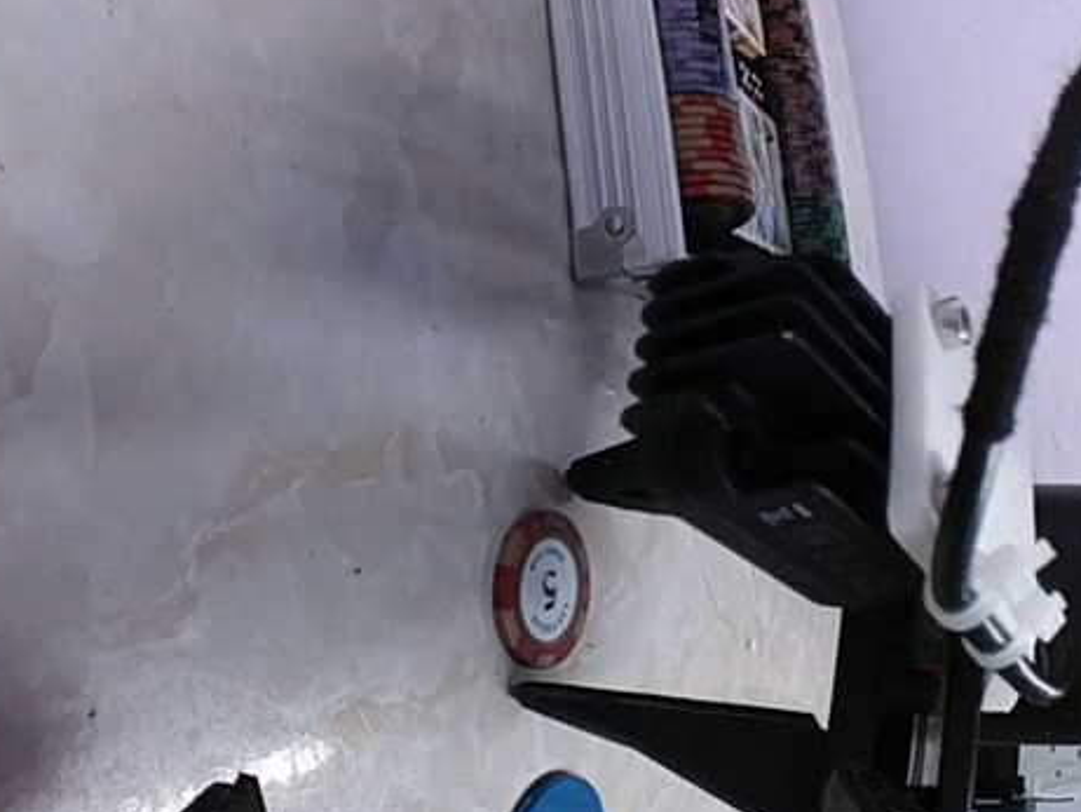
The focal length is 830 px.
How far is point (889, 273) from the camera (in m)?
0.752
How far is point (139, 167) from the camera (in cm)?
11.8
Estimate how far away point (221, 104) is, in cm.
13.2
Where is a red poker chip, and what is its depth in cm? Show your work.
Location: (542, 578)
Edge pixels: (541, 510), (541, 667)
Size in pixels = 667 - 510 = 157 px
Real size: about 3.9 cm
Distance = focal length * real size / size in pixels = 830 * 3.9 / 157 = 20.6 cm
